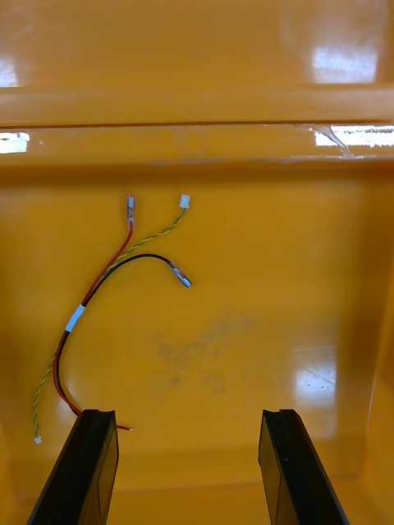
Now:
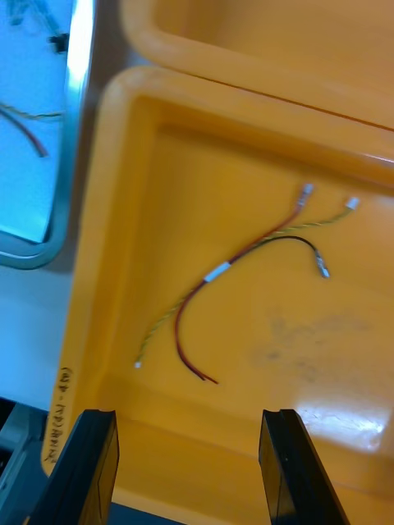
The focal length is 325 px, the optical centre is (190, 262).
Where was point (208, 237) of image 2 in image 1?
[50, 285]
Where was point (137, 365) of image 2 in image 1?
[37, 440]
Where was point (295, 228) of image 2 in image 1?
[137, 246]
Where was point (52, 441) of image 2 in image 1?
out of view
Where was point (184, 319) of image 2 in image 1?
[65, 377]
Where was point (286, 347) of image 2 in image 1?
[182, 368]
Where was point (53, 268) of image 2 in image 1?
out of view
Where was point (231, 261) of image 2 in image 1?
[84, 303]
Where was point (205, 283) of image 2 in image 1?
[68, 333]
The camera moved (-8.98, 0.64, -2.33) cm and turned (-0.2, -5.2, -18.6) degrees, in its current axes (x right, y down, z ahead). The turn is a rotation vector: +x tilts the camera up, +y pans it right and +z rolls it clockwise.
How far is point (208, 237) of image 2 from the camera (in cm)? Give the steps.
In image 1: (50, 285)
Lens distortion: small
Corrected for the turn = (50, 285) rotated by (0.2, 5.2, 18.6) degrees = (83, 243)
Shift in x = 83 - 208 = -125 px
Pixels from centre = 83 - 190 = -107 px
Depth = (focal length * move right - pixels from centre * move ahead) / shift = (325 * (-8.98) - (-107) * (-2.33)) / (-125) = (-2918.5 - 249.31) / (-125) = -3167.81 / (-125) = 25.3 cm
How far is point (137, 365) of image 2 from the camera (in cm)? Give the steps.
In image 1: (37, 440)
Lens distortion: small
Corrected for the turn = (37, 440) rotated by (0.2, 5.2, 18.6) degrees = (26, 380)
Shift in x = 26 - 137 = -111 px
Pixels from centre = 26 - 190 = -164 px
Depth = (focal length * move right - pixels from centre * move ahead) / shift = (325 * (-8.98) - (-164) * (-2.33)) / (-111) = (-2918.5 - 382.12) / (-111) = -3300.62 / (-111) = 29.7 cm
